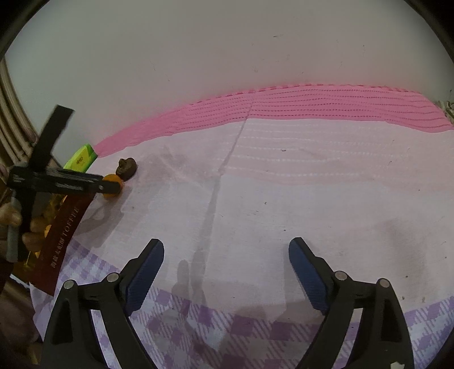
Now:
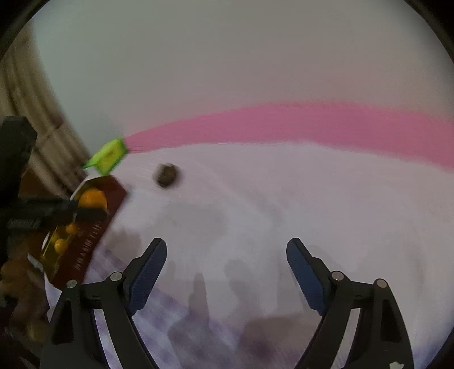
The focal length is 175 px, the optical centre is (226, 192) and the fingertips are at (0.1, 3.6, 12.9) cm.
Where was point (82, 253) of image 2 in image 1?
[57, 251]
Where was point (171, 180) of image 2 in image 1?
[132, 173]
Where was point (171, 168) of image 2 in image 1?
[128, 160]
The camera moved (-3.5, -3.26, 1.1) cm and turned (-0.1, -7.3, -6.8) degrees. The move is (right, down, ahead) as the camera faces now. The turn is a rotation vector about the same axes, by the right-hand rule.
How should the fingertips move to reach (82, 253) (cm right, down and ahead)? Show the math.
In image 1: (57, 251)
Lens distortion: too large to triangulate
Depth by eye ≈ 19.4 cm
Right of the camera ≈ -22.7 cm
Down from the camera ≈ 9.6 cm
Offset = (right, down, depth) - fingertips = (-22.7, 9.6, 19.4) - (0.1, 3.6, 12.9) = (-22.8, 6.0, 6.5) cm
Would closing now pinch that exact spot? no
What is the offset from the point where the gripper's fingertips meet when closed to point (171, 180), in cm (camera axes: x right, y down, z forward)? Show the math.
In image 1: (132, 173)
Lens distortion: too large to triangulate
Depth by eye ≈ 25.8 cm
Right of the camera ≈ -8.4 cm
Down from the camera ≈ -1.9 cm
Offset = (right, down, depth) - fingertips = (-8.4, -1.9, 25.8) - (0.1, 3.6, 12.9) = (-8.5, -5.5, 12.9) cm
Would closing now pinch that exact spot? no
